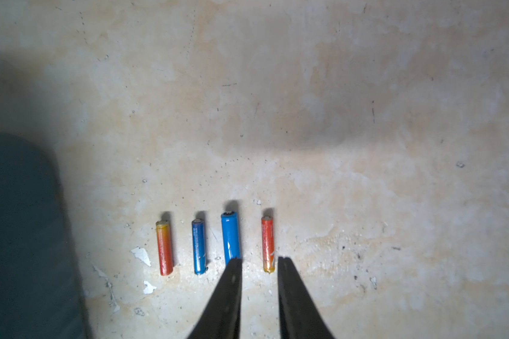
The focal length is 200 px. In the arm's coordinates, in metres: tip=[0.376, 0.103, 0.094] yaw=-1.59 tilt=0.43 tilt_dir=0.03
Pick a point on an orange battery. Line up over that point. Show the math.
Orange battery: pixel (268, 243)
Spot straight below the gripper: (253, 213)
Gap right in the picture ≈ 0.013 m
Gap up in the picture ≈ -0.021 m
Picture right, in the arm's axes = (cos(yaw), sin(yaw)) = (cos(-1.59), sin(-1.59)) = (-0.019, -1.000)
Picture up, in the arm's axes = (-sin(yaw), cos(yaw)) = (1.000, -0.019)
Move = gap right × picture right + gap up × picture up = 0.013 × (-0.019, -1.000) + (-0.021) × (1.000, -0.019) = (-0.021, -0.013) m
Target = tip + move = (0.376, 0.103) + (-0.021, -0.013) = (0.355, 0.090) m
Distance to move = √((-0.021)² + (-0.013)²) = 0.025 m
Lined up before the move (within 0.02 m)? 0.025 ≥ 0.02, so no
